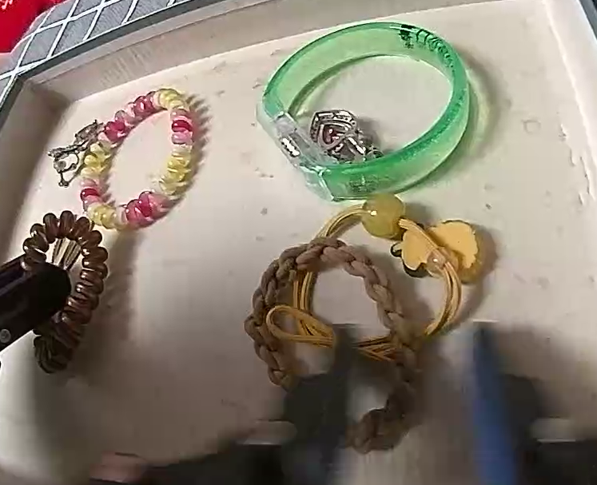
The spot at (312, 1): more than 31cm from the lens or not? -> no
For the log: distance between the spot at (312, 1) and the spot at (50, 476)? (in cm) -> about 22.3cm
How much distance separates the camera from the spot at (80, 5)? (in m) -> about 0.345m
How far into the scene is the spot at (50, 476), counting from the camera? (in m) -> about 0.162m
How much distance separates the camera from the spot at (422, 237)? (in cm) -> about 13.6cm
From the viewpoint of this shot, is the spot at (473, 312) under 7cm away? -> no
